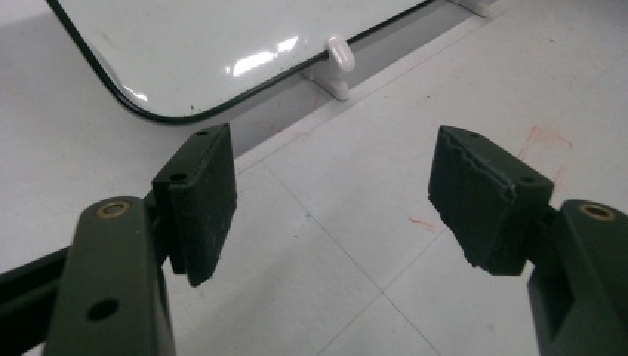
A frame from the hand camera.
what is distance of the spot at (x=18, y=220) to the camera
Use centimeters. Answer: Roughly 15.1 cm.
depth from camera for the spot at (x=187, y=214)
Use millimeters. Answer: Roughly 78 mm.
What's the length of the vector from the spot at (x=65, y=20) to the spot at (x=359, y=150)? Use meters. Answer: Roughly 0.146 m.
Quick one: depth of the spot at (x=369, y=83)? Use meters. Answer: Roughly 0.219 m.
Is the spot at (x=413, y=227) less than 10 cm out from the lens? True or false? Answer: False.
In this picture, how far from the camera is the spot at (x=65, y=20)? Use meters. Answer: Roughly 0.127 m.
